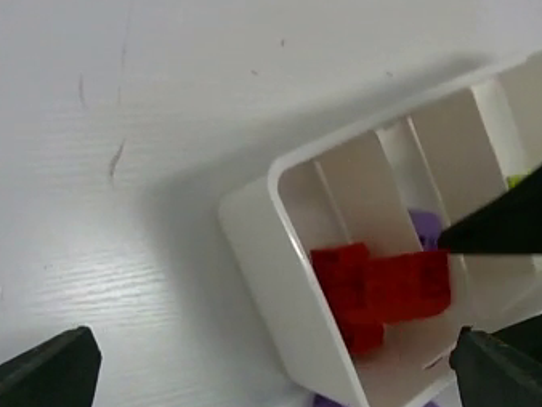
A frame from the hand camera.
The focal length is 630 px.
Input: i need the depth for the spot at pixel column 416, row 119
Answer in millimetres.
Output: 442
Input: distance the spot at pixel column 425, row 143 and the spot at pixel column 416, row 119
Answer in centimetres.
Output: 1.8
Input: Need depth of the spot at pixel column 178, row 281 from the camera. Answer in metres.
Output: 0.351
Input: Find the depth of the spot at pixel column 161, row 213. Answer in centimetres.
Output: 35.2
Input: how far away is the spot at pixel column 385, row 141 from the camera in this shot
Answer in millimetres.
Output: 433
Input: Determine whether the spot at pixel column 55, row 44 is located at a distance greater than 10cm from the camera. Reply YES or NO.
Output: YES
